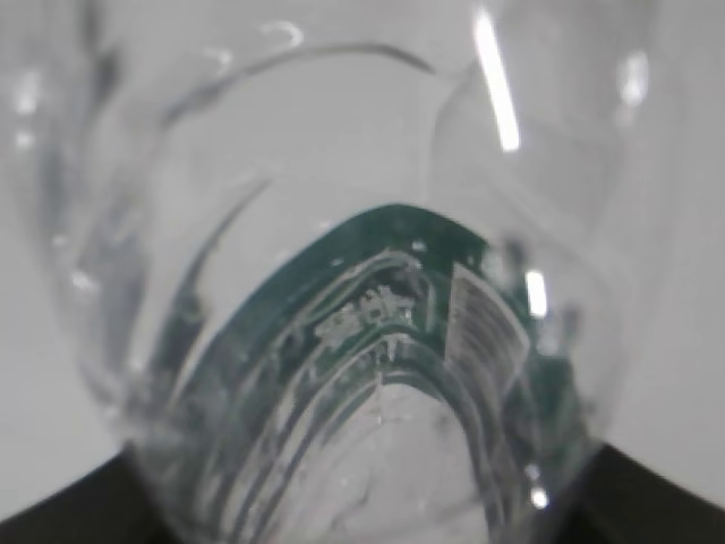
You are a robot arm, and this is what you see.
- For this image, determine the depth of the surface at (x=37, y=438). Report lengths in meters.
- 0.366 metres.
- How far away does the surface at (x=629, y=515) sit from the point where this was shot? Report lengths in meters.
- 0.063 metres.
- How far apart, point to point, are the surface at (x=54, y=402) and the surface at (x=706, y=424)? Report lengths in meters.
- 0.395 metres.
